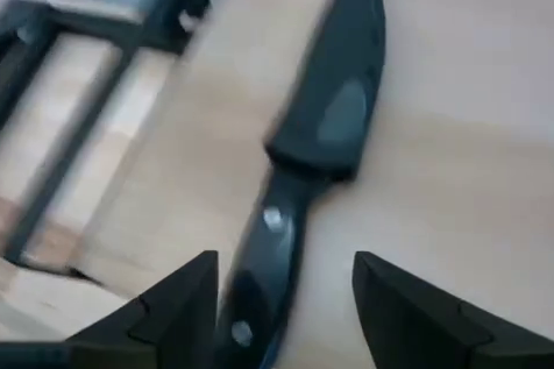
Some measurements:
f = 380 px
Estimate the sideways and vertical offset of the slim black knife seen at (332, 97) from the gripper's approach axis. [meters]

0.018 m to the right and 0.044 m up

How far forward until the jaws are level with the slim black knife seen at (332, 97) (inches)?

1.6 in

